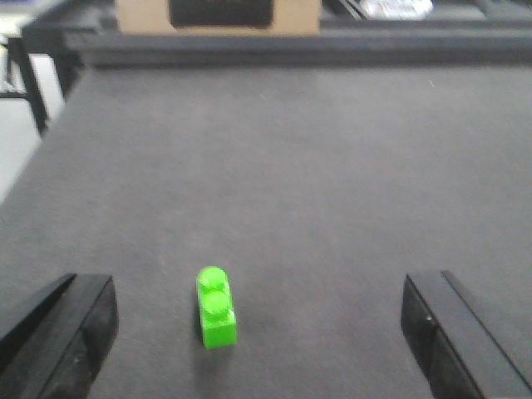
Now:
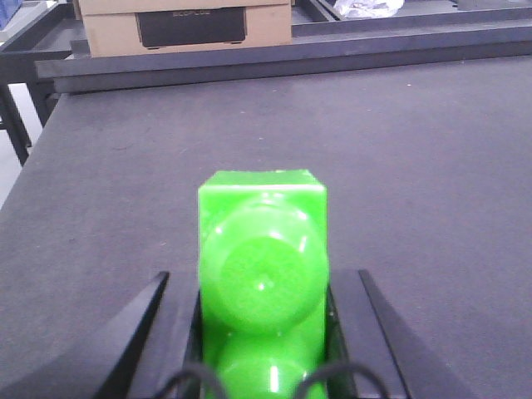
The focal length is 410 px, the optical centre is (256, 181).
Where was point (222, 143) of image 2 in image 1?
[241, 124]
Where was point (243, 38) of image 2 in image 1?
[270, 26]
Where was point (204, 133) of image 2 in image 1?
[225, 113]
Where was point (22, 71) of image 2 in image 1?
[48, 40]
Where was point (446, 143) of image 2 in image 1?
[465, 141]
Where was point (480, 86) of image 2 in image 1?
[503, 91]
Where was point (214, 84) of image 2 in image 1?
[237, 68]
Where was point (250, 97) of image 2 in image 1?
[272, 84]
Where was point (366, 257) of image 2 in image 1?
[377, 240]
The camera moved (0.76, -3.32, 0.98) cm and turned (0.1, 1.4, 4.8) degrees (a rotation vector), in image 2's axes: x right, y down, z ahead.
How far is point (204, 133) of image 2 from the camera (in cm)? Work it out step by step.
Same point in image 1: (225, 113)
Lens distortion: small
Corrected for the turn = (225, 113) rotated by (-0.1, -1.4, -4.8) degrees = (209, 117)
Parallax in y = 117 - 133 = -16 px
Pixels from centre = 117 - 181 = -64 px
Depth = (focal length * move down - pixels from centre * move ahead) / parallax = (410 * (-3.32) - (-64) * 0.98) / (-16) = (-1361.2 - (-62.72)) / (-16) = -1298.48 / (-16) = 81.2 cm
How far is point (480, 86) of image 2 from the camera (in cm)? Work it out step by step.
Same point in image 1: (503, 91)
Lens distortion: small
Corrected for the turn = (503, 91) rotated by (-0.1, -1.4, -4.8) degrees = (481, 73)
Parallax in y = 73 - 86 = -13 px
Pixels from centre = 73 - 181 = -108 px
Depth = (focal length * move down - pixels from centre * move ahead) / parallax = (410 * (-3.32) - (-108) * 0.98) / (-13) = (-1361.2 - (-105.84)) / (-13) = -1255.36 / (-13) = 96.6 cm
